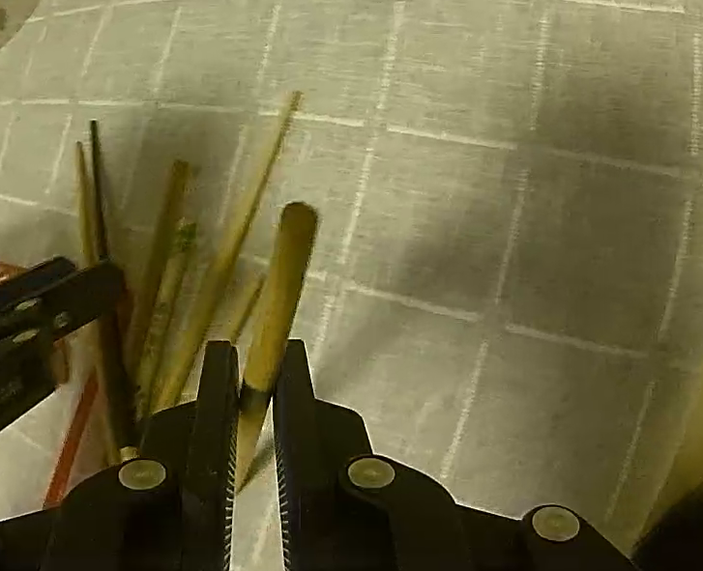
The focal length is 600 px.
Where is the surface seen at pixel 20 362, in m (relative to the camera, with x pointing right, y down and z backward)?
(-0.086, 0.023, -0.139)

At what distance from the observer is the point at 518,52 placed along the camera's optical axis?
0.789 feet

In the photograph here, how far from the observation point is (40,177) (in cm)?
34.8

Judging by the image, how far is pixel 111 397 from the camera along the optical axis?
0.282m

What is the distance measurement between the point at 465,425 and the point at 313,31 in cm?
20.2

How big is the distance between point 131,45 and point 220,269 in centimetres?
16.4

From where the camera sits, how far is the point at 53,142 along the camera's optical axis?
34.8 centimetres

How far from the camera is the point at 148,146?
31.4 cm

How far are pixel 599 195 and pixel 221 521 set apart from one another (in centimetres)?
20.0

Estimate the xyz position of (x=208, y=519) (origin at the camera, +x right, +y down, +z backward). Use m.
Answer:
(-0.018, 0.031, -0.073)

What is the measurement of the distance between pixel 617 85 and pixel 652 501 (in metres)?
0.167

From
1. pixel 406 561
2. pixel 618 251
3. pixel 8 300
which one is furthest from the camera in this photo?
pixel 618 251

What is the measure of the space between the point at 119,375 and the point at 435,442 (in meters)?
0.162

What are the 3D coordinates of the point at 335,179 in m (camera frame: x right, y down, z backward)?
(-0.007, -0.048, -0.269)

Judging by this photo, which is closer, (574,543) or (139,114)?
(574,543)

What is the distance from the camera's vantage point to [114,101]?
1.083 feet

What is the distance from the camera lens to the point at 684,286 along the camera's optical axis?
0.679 feet

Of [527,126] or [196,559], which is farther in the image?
[527,126]

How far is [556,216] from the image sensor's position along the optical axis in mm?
230

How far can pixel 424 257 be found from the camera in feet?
0.819

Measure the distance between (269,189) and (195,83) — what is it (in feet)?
0.275

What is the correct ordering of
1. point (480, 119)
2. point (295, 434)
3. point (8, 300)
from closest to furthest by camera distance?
point (295, 434), point (8, 300), point (480, 119)

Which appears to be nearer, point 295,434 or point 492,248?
point 295,434
